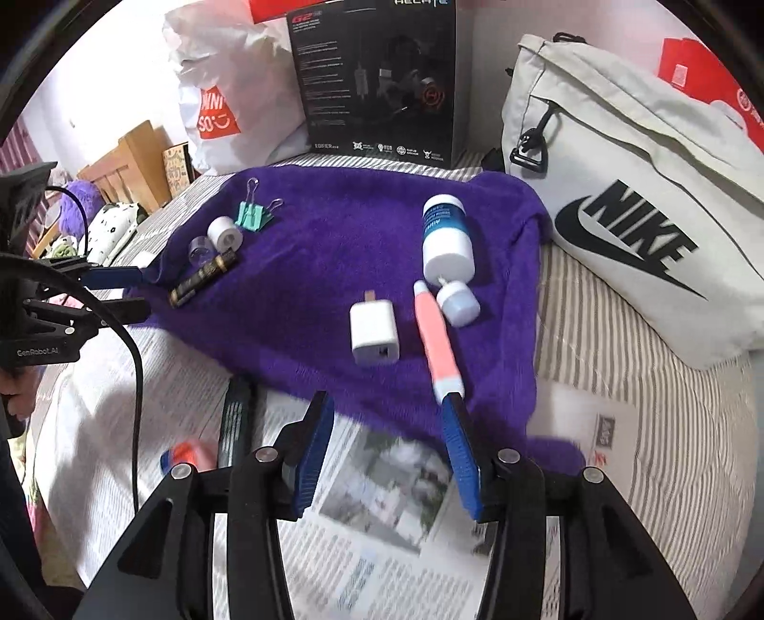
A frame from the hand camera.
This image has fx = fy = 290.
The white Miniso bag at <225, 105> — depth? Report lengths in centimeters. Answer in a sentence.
The camera is separated from the white Miniso bag at <225, 105> by 24.8 centimeters.
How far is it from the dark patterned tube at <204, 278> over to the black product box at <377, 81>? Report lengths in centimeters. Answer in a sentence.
Taking depth into account, the dark patterned tube at <204, 278> and the black product box at <377, 81> are 28.7 centimeters apart.
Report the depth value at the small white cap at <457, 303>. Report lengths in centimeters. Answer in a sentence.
The small white cap at <457, 303> has a depth from the camera of 17.9 centimeters.
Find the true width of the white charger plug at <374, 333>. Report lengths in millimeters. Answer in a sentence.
The real width of the white charger plug at <374, 333> is roughly 26 millimeters.
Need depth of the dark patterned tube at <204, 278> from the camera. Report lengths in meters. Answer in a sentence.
In this image, the depth of the dark patterned tube at <204, 278> is roughly 0.228 meters.
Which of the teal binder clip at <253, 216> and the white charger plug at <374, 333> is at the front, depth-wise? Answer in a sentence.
Looking at the teal binder clip at <253, 216> and the white charger plug at <374, 333>, the camera sits closer to the white charger plug.
